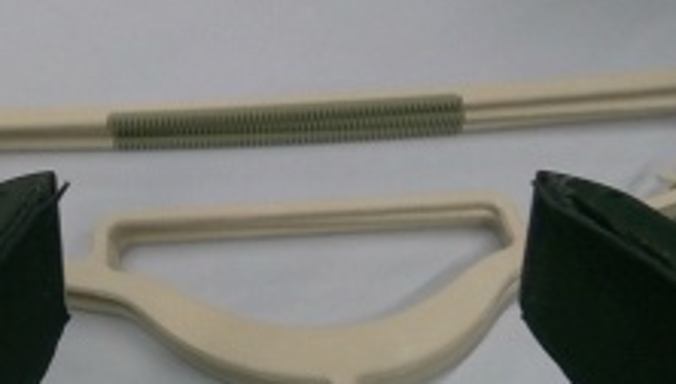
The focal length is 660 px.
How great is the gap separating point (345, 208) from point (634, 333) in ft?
0.586

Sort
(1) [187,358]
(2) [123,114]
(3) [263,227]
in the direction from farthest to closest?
(2) [123,114]
(3) [263,227]
(1) [187,358]

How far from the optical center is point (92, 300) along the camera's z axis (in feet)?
0.712

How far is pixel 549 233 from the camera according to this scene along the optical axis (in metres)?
0.097

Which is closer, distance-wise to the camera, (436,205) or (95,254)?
(95,254)

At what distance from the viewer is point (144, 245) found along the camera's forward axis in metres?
0.239

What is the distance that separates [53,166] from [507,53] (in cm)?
22.5

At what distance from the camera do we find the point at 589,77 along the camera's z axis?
0.325m

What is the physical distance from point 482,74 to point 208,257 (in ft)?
0.549

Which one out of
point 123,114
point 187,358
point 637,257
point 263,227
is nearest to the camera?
point 637,257

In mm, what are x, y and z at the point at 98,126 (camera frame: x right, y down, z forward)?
(-101, -28, 268)

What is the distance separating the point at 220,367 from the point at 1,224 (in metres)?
0.142

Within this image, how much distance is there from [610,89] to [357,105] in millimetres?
114

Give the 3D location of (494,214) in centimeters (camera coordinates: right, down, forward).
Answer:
(5.8, 0.9, 26.7)

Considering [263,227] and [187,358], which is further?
[263,227]

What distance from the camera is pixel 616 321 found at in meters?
0.086

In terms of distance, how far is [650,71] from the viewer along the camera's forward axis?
1.080 ft

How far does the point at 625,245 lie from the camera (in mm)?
85

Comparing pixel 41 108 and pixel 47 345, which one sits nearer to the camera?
pixel 47 345

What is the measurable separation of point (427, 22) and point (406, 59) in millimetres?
35

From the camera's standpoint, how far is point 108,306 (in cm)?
21.7

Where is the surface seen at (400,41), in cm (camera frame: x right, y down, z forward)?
(3.0, -7.6, 34.1)

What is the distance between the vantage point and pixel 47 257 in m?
0.086
